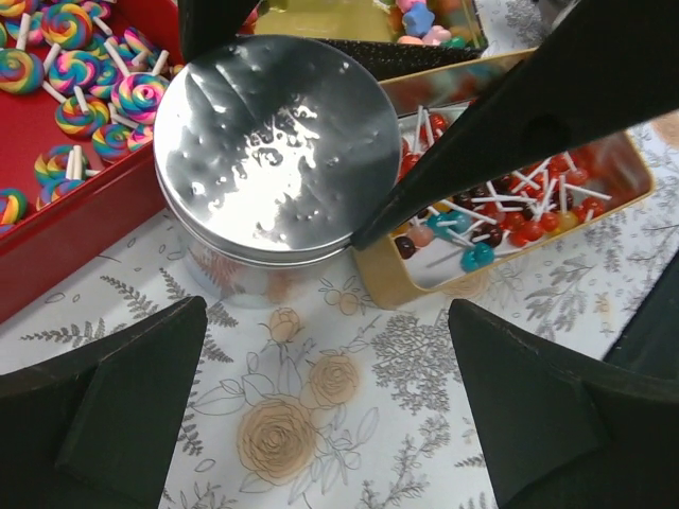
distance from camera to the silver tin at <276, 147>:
13.8 centimeters.
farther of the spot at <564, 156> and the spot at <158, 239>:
The spot at <564, 156>.
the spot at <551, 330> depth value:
26.8 centimeters.
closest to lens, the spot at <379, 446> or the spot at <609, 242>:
The spot at <379, 446>.
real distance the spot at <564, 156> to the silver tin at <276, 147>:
24.2 centimeters.
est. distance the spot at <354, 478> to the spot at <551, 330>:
15.7 centimeters.
